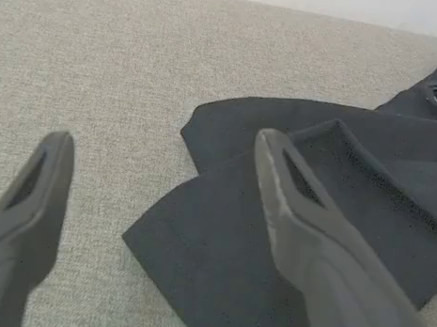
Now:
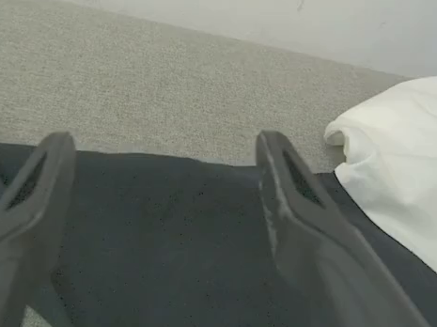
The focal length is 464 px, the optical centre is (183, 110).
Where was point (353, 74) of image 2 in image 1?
[392, 34]
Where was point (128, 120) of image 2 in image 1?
[180, 75]
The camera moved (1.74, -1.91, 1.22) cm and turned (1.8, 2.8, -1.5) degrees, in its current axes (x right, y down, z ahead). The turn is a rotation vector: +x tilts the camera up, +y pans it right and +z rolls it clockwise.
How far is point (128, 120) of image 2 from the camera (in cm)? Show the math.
In image 1: (180, 75)
Lens distortion: small
With the camera's turn undone = (180, 75) rotated by (-1.8, -2.8, 1.5) degrees = (158, 89)
Disparity in y = 89 - 120 = -31 px
Pixels from centre = 89 - 110 = -21 px
Depth = (focal length * move down - pixels from centre * move ahead) / disparity = (464 * (-1.91) - (-21) * 1.22) / (-31) = (-886.24 - (-25.62)) / (-31) = -860.62 / (-31) = 27.8 cm
